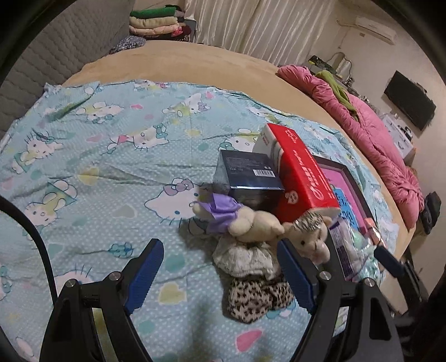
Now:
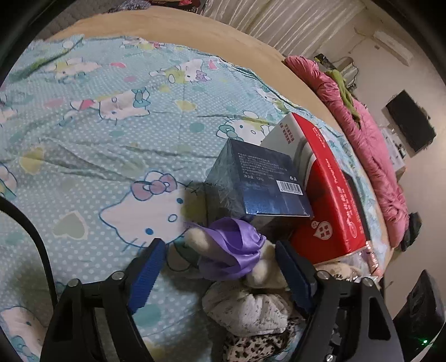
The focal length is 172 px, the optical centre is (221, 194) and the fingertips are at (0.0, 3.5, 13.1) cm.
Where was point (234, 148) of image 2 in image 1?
[223, 154]
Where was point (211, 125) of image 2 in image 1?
[214, 143]
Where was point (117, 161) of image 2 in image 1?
[152, 173]
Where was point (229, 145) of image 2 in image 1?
[220, 153]
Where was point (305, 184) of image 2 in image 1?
[278, 170]
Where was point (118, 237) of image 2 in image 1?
[157, 216]
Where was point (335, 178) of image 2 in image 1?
[302, 162]
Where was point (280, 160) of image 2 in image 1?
[259, 158]
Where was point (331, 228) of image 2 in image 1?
[297, 194]
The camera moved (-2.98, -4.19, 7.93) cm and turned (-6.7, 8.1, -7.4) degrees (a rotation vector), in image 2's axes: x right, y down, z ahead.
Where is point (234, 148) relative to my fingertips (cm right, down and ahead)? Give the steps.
In image 1: (223, 154)
Lens distortion: small
With the camera's turn undone = (223, 154) rotated by (6.7, -8.1, 7.4) degrees = (205, 131)
Shift in x = 205 - 234 = -29 px
Pixels from centre = 205 - 221 = -16 px
Depth = (focal length * move right - pixels from centre * move ahead) / shift = (172 * (-2.98) - (-16) * 7.93) / (-29) = (-512.56 - (-126.88)) / (-29) = -385.68 / (-29) = 13.3 cm
Right of the camera ~ 1.1 cm
Down from the camera ~ -3.7 cm
From the fingertips = (right, down, depth) - fingertips = (1.1, -3.7, 13.3) - (0.0, 3.5, 13.1) = (1.1, -7.2, 0.2) cm
Would the fingertips close on that exact spot? no
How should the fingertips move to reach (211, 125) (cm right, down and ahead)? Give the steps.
In image 1: (214, 143)
Lens distortion: small
With the camera's turn undone = (214, 143) rotated by (6.7, -8.1, 7.4) degrees = (197, 117)
Shift in x = 197 - 211 = -14 px
Pixels from centre = 197 - 221 = -24 px
Depth = (focal length * move right - pixels from centre * move ahead) / shift = (172 * (-2.98) - (-24) * 7.93) / (-14) = (-512.56 - (-190.32)) / (-14) = -322.24 / (-14) = 23.0 cm
Right of the camera ~ -1.4 cm
Down from the camera ~ -10.0 cm
From the fingertips = (right, down, depth) - fingertips = (-1.4, -10.0, 23.0) - (0.0, 3.5, 13.1) = (-1.4, -13.5, 9.9) cm
Would the fingertips close on that exact spot? no
